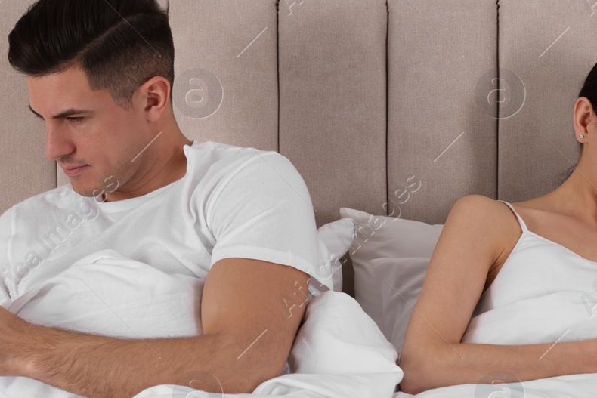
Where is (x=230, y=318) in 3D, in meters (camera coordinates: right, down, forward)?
(-0.09, 0.16, 1.12)

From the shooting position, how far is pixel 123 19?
1.36 meters

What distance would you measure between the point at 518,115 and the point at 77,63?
2.74ft

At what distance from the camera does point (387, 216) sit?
5.30 feet

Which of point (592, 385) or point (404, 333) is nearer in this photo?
point (592, 385)

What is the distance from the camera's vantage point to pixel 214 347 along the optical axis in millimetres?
1099

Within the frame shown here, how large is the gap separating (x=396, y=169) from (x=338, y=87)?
0.20 metres

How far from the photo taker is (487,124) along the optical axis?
1619 mm

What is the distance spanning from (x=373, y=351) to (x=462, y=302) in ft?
0.66

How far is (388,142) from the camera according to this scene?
5.35 ft

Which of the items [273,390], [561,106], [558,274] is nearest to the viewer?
[273,390]

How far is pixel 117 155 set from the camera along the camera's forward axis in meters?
1.34

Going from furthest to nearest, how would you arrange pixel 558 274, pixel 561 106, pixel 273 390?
1. pixel 561 106
2. pixel 558 274
3. pixel 273 390

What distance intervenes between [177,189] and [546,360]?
64 cm

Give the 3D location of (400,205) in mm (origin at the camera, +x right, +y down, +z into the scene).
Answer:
(204, 13, 1628)

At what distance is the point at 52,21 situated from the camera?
4.37ft

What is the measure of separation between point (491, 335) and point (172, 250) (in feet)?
1.71

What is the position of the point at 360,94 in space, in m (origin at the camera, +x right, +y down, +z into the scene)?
(0.12, -0.21, 1.62)

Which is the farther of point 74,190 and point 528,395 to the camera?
point 74,190

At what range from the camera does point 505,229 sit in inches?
53.8

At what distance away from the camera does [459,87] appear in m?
1.61

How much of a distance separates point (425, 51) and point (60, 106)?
0.71m

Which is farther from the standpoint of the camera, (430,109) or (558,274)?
(430,109)
